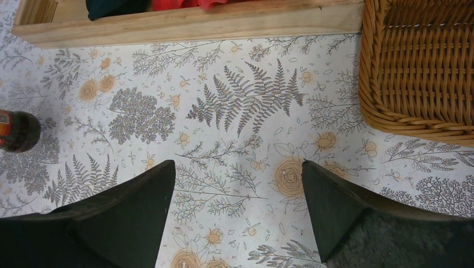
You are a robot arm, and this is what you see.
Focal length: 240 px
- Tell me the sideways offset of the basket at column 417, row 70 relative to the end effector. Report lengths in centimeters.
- 18.4 cm to the right
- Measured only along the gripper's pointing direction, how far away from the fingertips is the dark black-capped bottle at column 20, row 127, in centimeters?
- 15.2 cm
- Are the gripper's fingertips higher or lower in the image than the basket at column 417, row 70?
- lower
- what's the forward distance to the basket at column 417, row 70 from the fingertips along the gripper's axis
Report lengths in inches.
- 5.1 in
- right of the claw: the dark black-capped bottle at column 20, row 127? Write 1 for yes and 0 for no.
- 0
